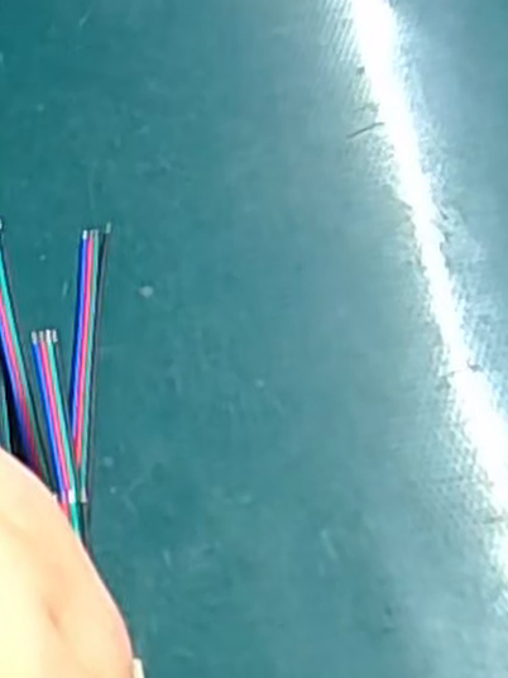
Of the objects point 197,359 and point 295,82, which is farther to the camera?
point 295,82

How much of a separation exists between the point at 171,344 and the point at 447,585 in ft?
0.252

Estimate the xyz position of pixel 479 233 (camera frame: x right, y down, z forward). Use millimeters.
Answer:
(54, -26, 246)

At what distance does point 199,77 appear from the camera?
0.252 meters

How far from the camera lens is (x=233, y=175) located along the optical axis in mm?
245

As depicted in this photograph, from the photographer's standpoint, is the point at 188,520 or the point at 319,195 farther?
the point at 319,195

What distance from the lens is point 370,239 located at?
24.4 centimetres

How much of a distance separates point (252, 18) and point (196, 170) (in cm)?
4.8

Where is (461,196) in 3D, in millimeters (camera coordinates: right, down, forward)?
(51, -36, 249)

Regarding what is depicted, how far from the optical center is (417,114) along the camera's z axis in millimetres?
256

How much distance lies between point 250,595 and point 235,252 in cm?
7.6

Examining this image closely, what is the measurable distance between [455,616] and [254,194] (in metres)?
0.102

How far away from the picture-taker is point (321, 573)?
8.67 inches

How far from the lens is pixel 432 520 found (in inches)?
8.91

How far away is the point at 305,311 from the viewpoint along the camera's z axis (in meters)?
0.237

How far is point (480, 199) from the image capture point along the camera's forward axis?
25.0 cm

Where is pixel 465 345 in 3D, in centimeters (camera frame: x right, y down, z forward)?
(4.8, 0.1, 23.8)

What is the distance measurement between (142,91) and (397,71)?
0.067m

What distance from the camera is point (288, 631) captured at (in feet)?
0.711

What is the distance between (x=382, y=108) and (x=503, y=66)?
0.036 meters

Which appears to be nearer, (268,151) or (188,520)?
(188,520)
